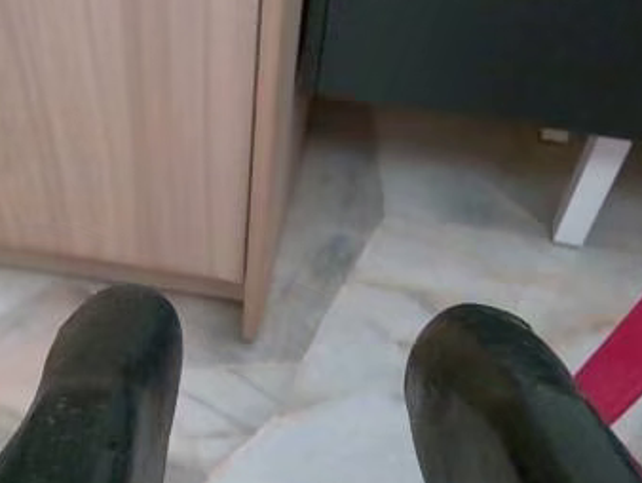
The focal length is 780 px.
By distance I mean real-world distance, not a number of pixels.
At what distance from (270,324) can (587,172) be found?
1.337 ft

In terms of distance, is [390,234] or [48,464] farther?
[390,234]

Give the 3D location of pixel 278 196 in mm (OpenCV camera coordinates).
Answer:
(-45, -45, 799)

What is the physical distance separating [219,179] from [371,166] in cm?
43.7

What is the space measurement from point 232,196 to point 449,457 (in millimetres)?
630

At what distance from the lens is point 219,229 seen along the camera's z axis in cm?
73.6

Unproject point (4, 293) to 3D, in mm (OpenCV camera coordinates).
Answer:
(-358, 58, 843)

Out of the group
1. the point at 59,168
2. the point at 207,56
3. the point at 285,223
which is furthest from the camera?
the point at 285,223

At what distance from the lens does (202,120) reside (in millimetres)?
660

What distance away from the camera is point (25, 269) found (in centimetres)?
86.0

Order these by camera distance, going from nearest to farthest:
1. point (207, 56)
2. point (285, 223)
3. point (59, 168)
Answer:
point (207, 56) → point (59, 168) → point (285, 223)

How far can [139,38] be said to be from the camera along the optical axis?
0.616 m

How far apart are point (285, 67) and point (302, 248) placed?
1.038 ft

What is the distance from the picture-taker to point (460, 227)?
3.385 ft

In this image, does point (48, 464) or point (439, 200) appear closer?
point (48, 464)

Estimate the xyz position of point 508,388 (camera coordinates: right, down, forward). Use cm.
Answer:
(1.9, 1.5, 7.9)

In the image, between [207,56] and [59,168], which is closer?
[207,56]

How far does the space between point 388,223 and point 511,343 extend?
0.931 metres

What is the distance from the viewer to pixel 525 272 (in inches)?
38.56

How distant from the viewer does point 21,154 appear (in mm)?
704

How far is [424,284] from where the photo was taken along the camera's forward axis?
943 millimetres

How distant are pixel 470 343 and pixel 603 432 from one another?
2.0cm

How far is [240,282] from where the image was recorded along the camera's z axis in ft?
2.559
